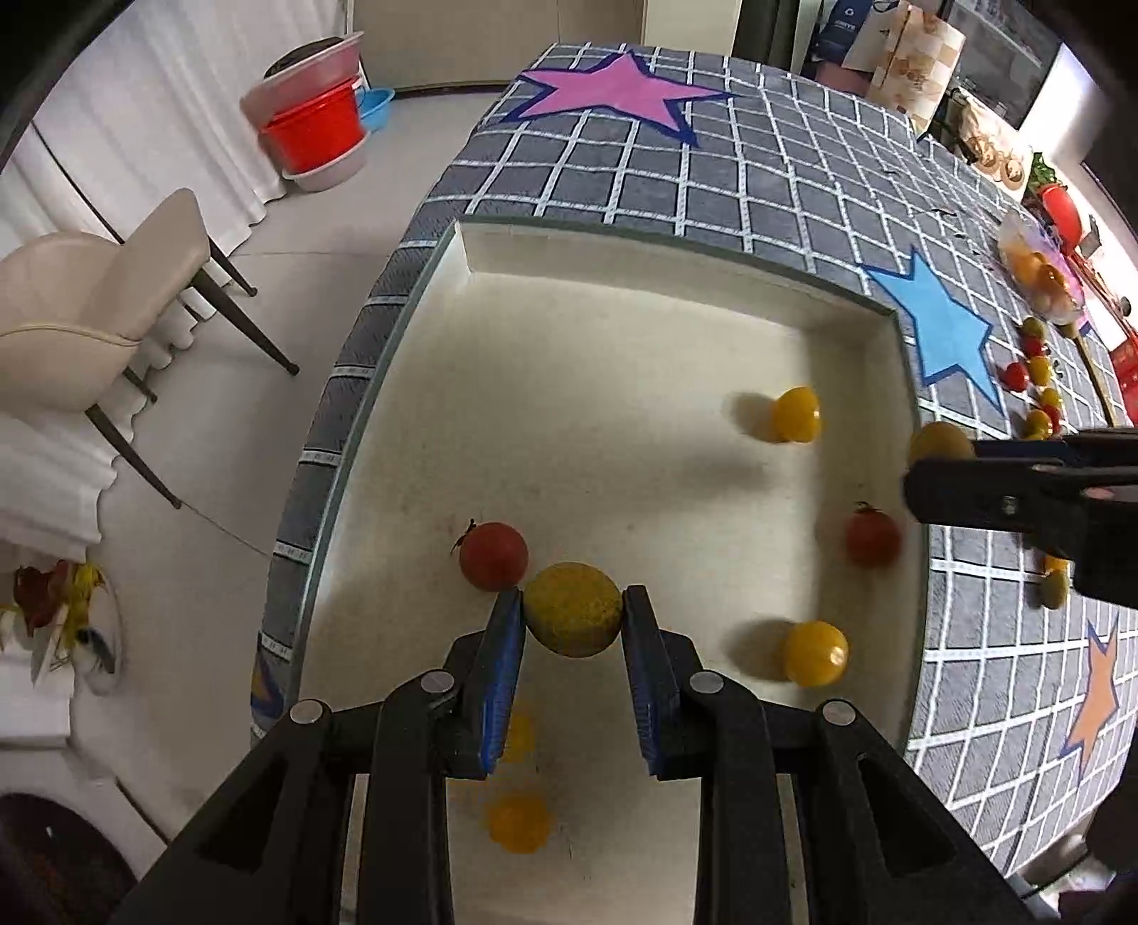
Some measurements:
### I'm curious how wide the round yellow-green fruit is. [metres]
0.025 m.

### Depth of the shallow cream tray from the viewer?
[A] 0.043 m
[B] 0.085 m
[C] 0.328 m
[D] 0.167 m
[D]

### How far is the yellow cherry tomato at (814, 653) from me, looking through this camera?
[A] 0.874 m
[B] 0.451 m
[C] 0.120 m
[D] 0.232 m
[C]

### Let me check the distance from the round yellow-green fruit at (572, 610) to the shallow cream tray at (668, 266).
[A] 0.086 m
[B] 0.144 m
[C] 0.409 m
[D] 0.243 m
[B]

### Roughly how far is the red cherry tomato at (493, 556) from the yellow cherry tomato at (814, 653) in the actual scene?
[A] 0.109 m
[B] 0.876 m
[C] 0.437 m
[D] 0.218 m
[A]

